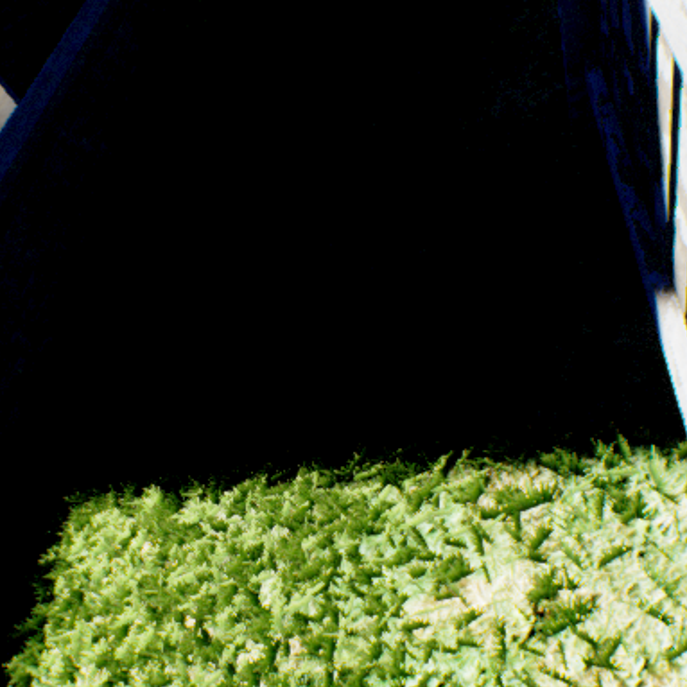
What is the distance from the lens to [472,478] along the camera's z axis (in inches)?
72.4

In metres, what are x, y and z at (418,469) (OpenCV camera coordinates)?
(0.24, 0.44, 1.96)

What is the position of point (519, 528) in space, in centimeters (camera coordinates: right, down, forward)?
(52, 57, 177)

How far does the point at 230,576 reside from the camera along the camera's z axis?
1.91 m

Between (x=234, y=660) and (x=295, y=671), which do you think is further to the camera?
(x=234, y=660)

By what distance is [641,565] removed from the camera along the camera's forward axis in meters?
1.60

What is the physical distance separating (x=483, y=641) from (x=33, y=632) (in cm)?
182

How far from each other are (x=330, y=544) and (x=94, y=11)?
469 cm

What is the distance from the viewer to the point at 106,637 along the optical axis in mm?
2005

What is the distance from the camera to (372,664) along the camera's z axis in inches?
63.8

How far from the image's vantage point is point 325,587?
184 centimetres

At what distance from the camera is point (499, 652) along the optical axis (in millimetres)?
1524

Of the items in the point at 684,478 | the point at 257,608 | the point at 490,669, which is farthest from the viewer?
the point at 257,608

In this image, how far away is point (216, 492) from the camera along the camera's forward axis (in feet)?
7.30

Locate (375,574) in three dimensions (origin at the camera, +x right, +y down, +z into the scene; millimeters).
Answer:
(99, 754, 1805)

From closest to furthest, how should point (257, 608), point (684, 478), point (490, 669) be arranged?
point (490, 669) < point (684, 478) < point (257, 608)

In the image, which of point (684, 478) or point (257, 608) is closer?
point (684, 478)

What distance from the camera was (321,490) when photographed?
205cm

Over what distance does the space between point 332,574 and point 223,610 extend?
42 centimetres

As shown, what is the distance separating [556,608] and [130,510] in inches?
67.4

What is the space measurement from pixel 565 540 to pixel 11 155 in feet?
11.9

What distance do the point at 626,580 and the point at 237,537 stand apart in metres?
1.24
